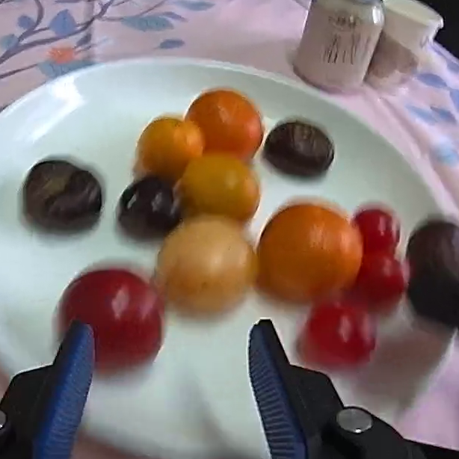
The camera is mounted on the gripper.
The width across the red tomato @ [116, 303] works out to 0.036 metres.
The distance from the camera to the red tomato @ [116, 303] is 0.155 metres.
A grasp on the dark wrinkled fruit @ [62, 195] requires a jaw opening of about 0.040 metres.
In this image, the depth of the white plate is roughly 0.165 metres.
